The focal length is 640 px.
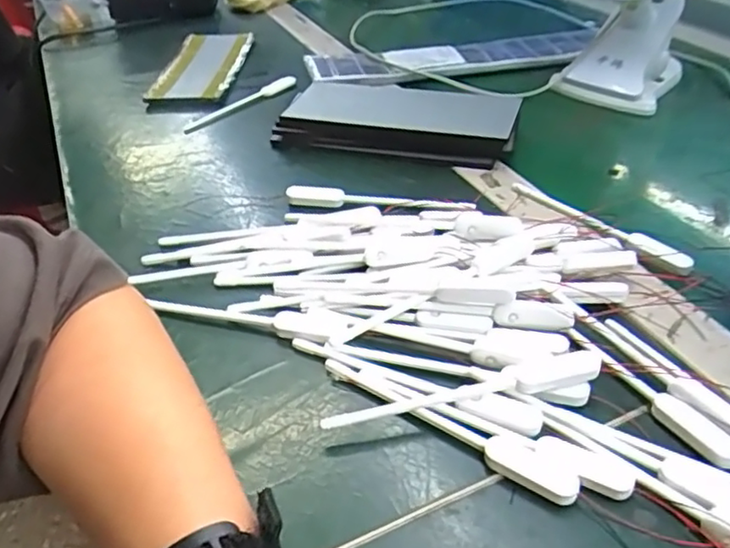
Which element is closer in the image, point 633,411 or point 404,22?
point 633,411

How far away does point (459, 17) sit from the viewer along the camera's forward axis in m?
0.86

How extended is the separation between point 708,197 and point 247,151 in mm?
396

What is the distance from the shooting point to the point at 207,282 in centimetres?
42.9

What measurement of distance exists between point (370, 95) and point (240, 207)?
19.0 centimetres

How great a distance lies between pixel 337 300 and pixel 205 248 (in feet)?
0.37

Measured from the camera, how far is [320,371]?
0.36 metres

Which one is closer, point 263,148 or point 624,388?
point 624,388

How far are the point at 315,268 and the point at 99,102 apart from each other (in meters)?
0.39

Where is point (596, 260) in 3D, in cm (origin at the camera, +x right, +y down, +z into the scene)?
(14.5, -0.9, 39.6)

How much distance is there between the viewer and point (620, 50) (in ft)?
2.02

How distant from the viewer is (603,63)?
62.6cm

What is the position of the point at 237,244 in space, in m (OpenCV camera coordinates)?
(-0.087, -0.020, 0.439)

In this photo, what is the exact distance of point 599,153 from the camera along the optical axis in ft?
1.93

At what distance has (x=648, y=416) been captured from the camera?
12.86 inches

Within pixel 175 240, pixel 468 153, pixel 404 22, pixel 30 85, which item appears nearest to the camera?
pixel 175 240

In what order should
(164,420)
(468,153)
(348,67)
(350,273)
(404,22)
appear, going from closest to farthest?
(164,420), (350,273), (468,153), (348,67), (404,22)

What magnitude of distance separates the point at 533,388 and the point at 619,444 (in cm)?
4.7

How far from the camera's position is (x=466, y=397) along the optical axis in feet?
1.07

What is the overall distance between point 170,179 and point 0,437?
30.6cm

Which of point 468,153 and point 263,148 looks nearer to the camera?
point 468,153

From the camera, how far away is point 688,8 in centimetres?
87.1

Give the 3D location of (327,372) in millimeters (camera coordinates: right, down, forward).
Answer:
(-21, 56, 358)
